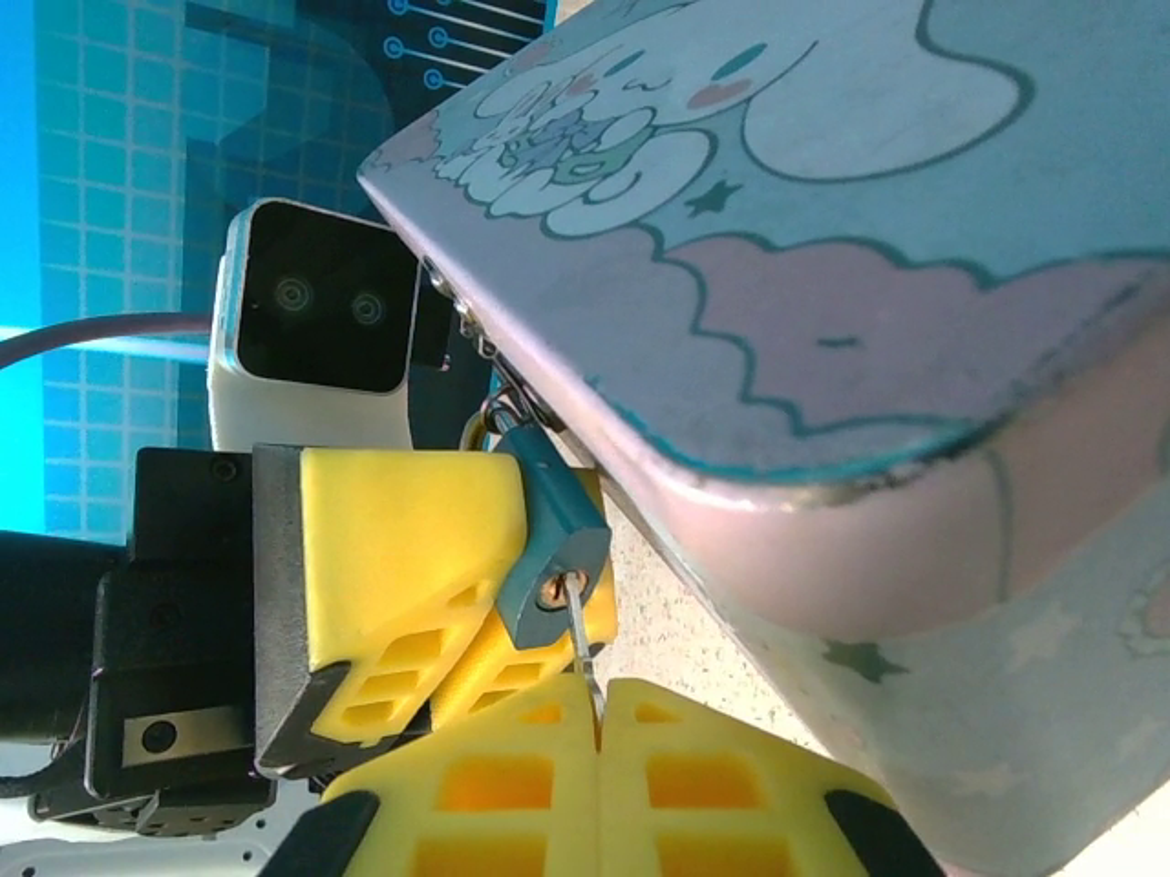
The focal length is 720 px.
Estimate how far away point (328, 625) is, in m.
0.100
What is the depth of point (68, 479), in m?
0.676
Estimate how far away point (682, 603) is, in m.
0.324
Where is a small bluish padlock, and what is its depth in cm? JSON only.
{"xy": [567, 549], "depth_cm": 9.8}
